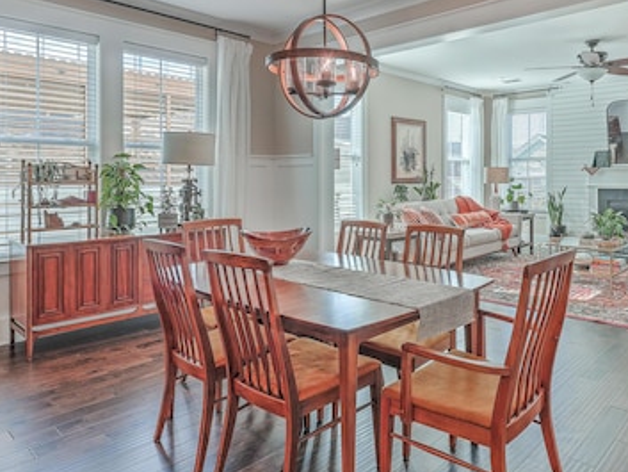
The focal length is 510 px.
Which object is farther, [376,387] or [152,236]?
[152,236]

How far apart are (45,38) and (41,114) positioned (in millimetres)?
622

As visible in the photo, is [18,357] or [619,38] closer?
[18,357]

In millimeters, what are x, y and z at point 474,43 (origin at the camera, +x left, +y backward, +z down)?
(-1891, -5657, -2270)

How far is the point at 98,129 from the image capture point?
477 centimetres

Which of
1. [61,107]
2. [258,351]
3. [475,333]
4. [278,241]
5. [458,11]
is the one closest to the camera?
[258,351]

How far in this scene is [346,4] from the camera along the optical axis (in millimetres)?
4548

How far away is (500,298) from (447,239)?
205 centimetres

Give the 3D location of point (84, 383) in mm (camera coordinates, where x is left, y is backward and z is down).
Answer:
(1387, -3618, 895)

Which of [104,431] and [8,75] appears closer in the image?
[104,431]

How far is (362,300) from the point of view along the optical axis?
7.68ft

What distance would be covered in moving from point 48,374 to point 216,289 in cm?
223

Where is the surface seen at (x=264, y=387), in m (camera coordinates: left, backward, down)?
(0.18, -2.19, 0.59)

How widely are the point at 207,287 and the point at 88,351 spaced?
81.7 inches

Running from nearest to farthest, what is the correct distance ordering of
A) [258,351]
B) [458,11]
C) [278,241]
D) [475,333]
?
[258,351], [475,333], [278,241], [458,11]

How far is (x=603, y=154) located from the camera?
23.8ft

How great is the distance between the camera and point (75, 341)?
4.51 metres

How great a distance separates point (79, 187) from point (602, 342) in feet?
14.7

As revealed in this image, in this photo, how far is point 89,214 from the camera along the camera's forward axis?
468 centimetres

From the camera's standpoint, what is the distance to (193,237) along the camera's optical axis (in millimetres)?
3755

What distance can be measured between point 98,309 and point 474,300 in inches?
124

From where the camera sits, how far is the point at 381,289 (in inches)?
98.0

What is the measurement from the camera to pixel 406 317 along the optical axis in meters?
2.08
